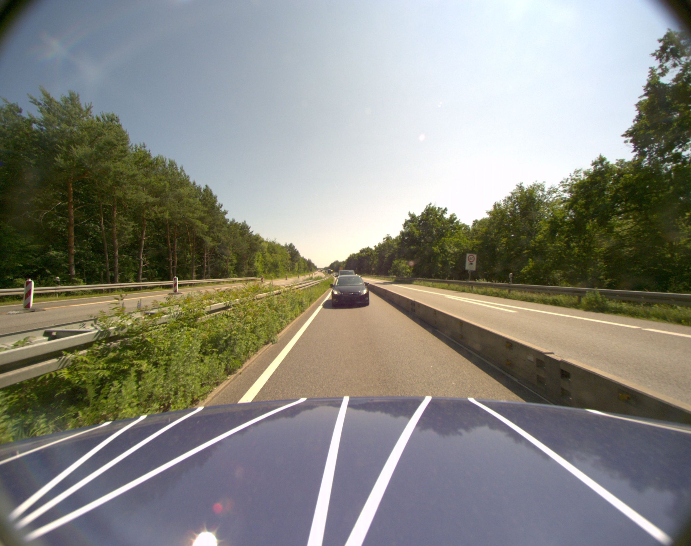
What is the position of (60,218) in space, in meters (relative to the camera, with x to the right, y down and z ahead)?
(-23.75, -4.77, 20.14)

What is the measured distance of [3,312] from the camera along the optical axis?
1014 cm

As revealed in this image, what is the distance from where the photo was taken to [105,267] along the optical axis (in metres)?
23.4

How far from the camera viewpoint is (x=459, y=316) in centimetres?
892

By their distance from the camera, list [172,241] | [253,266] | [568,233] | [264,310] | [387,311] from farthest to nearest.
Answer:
[253,266] > [172,241] > [568,233] > [387,311] > [264,310]

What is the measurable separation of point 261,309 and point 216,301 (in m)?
1.25

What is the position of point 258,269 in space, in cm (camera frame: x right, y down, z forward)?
(-2096, -148, 5738)

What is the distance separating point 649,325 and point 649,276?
55.1ft

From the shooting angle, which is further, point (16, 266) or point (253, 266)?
point (253, 266)

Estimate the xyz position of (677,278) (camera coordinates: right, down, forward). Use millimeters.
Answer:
(22677, 164, 16665)

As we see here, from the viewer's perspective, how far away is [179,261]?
1379 inches

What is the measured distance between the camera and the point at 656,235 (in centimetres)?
1806

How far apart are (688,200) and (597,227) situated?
994 cm

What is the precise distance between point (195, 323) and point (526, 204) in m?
37.7

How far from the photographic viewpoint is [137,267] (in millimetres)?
28366

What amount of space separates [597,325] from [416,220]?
32352 mm

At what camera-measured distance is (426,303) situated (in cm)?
1266

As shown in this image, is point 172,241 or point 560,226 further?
point 172,241

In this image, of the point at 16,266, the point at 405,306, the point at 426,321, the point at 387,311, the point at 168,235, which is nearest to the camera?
the point at 426,321

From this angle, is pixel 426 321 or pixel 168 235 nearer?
pixel 426 321

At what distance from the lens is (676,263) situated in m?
17.0

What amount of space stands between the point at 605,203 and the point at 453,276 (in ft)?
69.1

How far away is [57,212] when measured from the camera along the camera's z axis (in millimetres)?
19862
